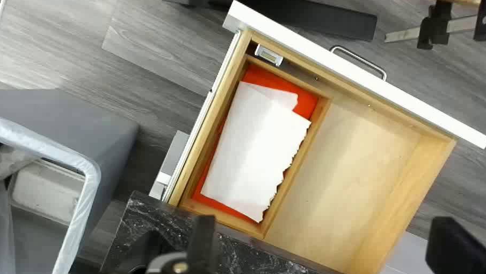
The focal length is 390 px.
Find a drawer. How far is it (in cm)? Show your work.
Position in the image: (378, 145)
Endpoints: (205, 103), (413, 214)
Span in the image = √((413 - 205)² + (214 - 103)²) = 236 px
True span ≈ 39.0 cm
Distance from the camera = focal length · true span / span in the image = 390 · 39.0 / 236 = 64.4 cm
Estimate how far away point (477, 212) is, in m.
1.597
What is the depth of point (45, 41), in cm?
122.9
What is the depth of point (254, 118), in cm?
64.4
